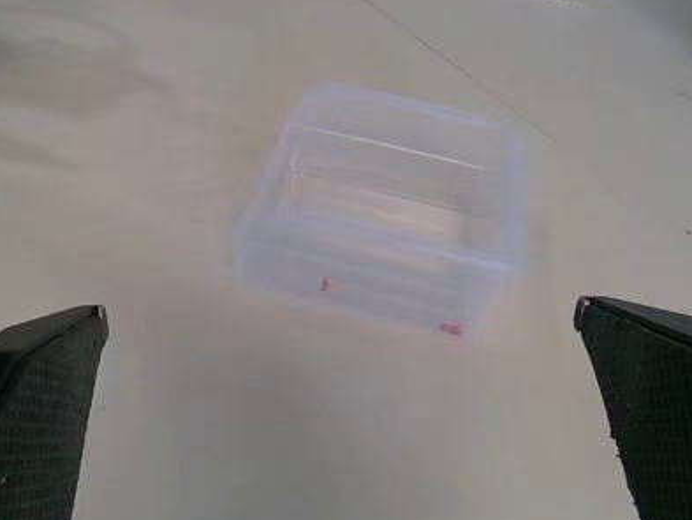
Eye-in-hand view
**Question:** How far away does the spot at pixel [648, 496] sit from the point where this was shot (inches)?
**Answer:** around 3.4 in

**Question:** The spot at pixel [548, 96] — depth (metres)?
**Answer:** around 0.445 m

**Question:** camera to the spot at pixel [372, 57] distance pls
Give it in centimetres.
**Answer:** around 44.3 cm

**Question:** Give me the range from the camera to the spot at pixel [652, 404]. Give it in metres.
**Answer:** around 0.086 m

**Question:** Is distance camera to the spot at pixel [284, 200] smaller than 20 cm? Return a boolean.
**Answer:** false

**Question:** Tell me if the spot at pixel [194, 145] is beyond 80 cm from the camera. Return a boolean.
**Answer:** false

